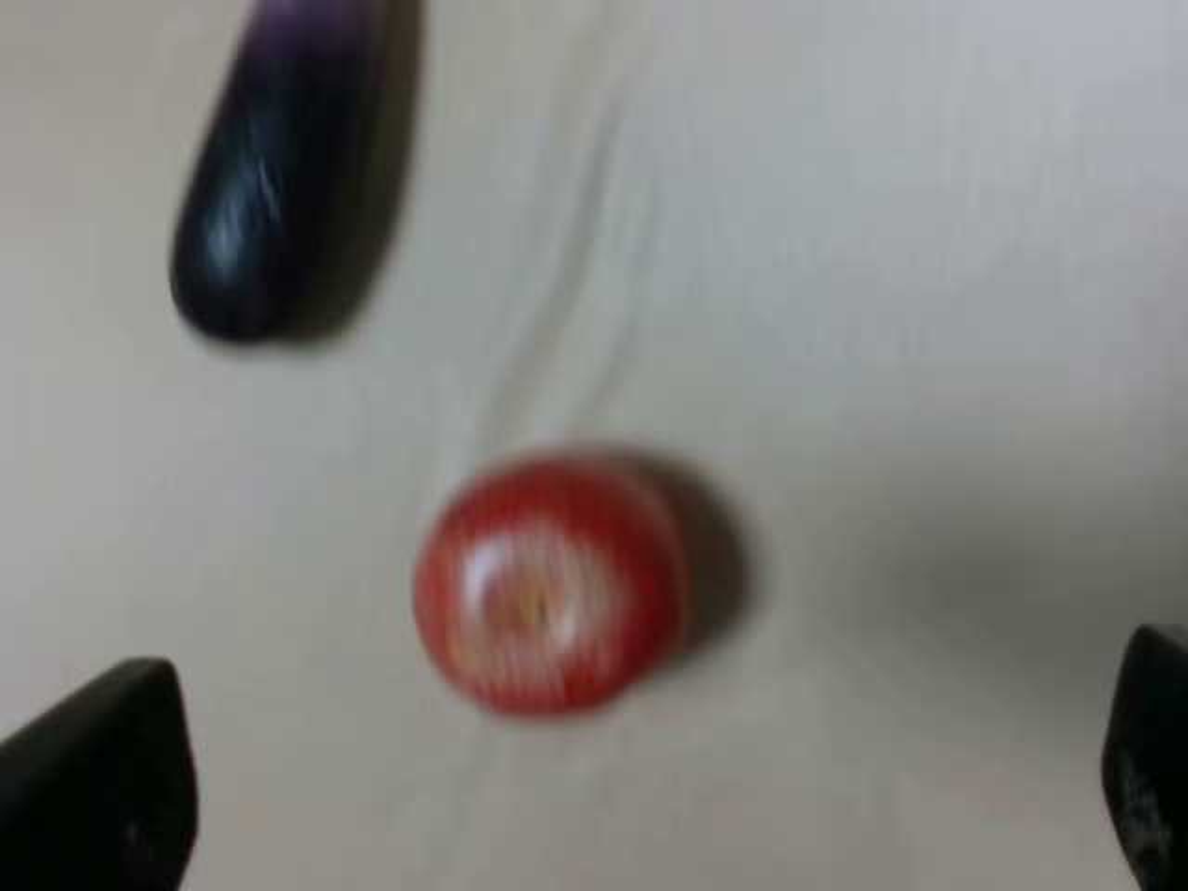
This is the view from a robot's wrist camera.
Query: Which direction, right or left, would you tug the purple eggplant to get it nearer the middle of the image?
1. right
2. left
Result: 1
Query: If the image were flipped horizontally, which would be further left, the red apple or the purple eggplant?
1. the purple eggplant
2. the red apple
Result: 2
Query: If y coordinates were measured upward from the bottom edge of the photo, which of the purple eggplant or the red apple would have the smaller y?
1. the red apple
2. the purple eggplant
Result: 1
